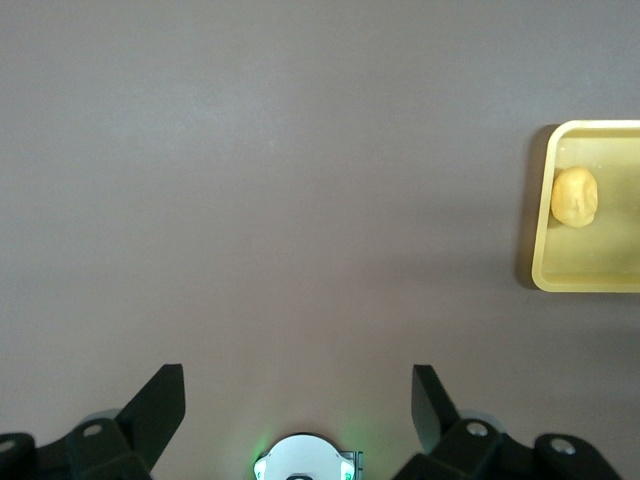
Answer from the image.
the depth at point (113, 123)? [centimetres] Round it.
Approximately 61 cm.
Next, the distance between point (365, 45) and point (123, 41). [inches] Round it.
roughly 14 in
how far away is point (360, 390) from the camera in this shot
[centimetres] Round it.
The camera is 69 cm from point (360, 390).
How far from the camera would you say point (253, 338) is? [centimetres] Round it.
68 cm or so.
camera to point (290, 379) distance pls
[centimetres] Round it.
It's roughly 69 cm from the lens.
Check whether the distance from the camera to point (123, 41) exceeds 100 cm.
No
